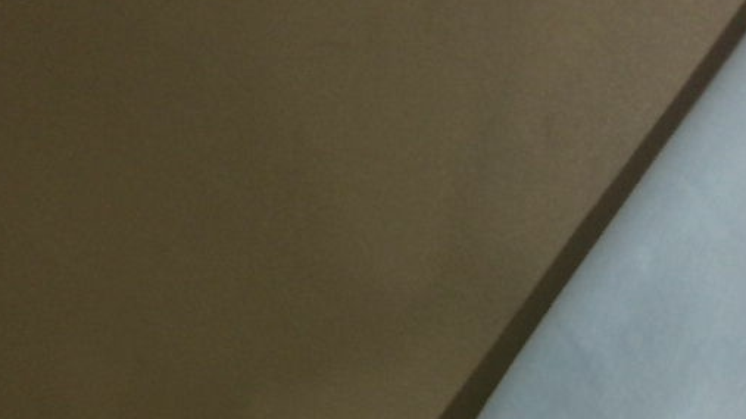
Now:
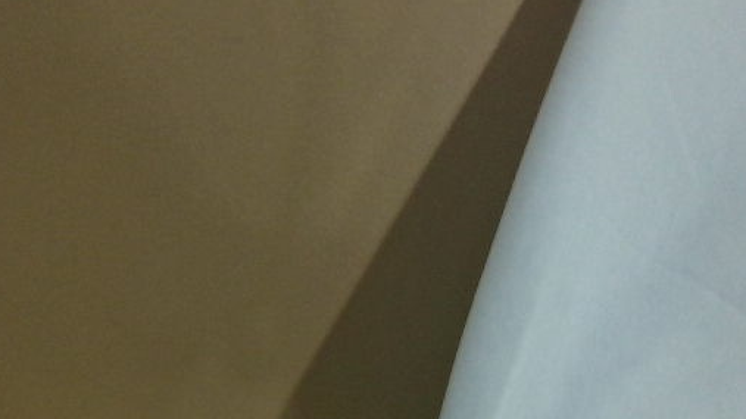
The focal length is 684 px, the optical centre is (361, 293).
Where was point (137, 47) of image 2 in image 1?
[224, 43]
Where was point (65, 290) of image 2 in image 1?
[95, 318]
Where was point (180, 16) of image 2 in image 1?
[279, 14]
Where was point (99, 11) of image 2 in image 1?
out of view
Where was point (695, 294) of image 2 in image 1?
out of view
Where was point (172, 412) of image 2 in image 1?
out of view
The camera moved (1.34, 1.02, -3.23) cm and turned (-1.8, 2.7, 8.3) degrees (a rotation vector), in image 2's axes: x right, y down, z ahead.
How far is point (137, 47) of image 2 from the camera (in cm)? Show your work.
Same point in image 1: (224, 43)
Lens distortion: small
Corrected for the turn = (224, 43) rotated by (1.8, -2.7, -8.3) degrees = (151, 41)
Parallax in x = 151 - 137 = 14 px
Pixels from centre = 151 - 361 = -210 px
Depth = (focal length * move right - pixels from centre * move ahead) / parallax = (684 * 1.34 - (-210) * (-3.23)) / 14 = (916.56 - 678.3) / 14 = 238.26 / 14 = 17.0 cm
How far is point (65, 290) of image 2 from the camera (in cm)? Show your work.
Same point in image 1: (95, 318)
Lens distortion: small
Corrected for the turn = (95, 318) rotated by (1.8, -2.7, -8.3) degrees = (63, 338)
Parallax in y = 338 - 290 = 48 px
Pixels from centre = 338 - 293 = 45 px
Depth = (focal length * move down - pixels from centre * move ahead) / parallax = (684 * 1.02 - 45 * (-3.23)) / 48 = (697.68 - (-145.35)) / 48 = 843.03 / 48 = 17.6 cm
